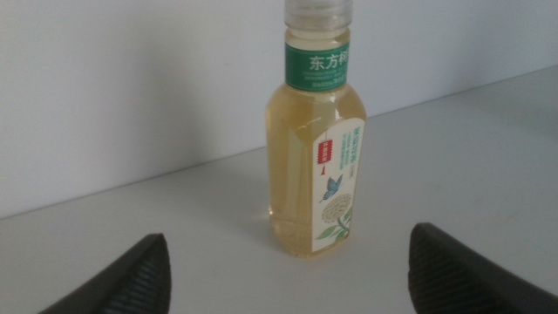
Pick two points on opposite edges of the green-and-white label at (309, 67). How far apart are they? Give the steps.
Actual span: about 3.9 cm
Edge pixels: (286, 67), (347, 67)
Apparent span = 347 - 286 = 61 px
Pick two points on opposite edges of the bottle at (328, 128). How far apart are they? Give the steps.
Actual span: about 6.8 cm
Edge pixels: (266, 128), (363, 128)
Apparent span = 363 - 266 = 97 px
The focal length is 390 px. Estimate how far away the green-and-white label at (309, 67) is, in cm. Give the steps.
Depth = focal length * actual span / apparent span = 390 * 3.9 / 61 = 24.9 cm
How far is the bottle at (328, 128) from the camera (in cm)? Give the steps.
Depth = focal length * actual span / apparent span = 390 * 6.8 / 97 = 27.3 cm
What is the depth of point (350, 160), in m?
0.287
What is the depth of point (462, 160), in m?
0.448
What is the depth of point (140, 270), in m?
0.096
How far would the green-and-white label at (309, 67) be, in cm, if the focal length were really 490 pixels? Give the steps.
Depth = focal length * actual span / apparent span = 490 * 3.9 / 61 = 31.3 cm
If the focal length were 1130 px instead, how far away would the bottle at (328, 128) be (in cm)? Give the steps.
Depth = focal length * actual span / apparent span = 1130 * 6.8 / 97 = 79.2 cm
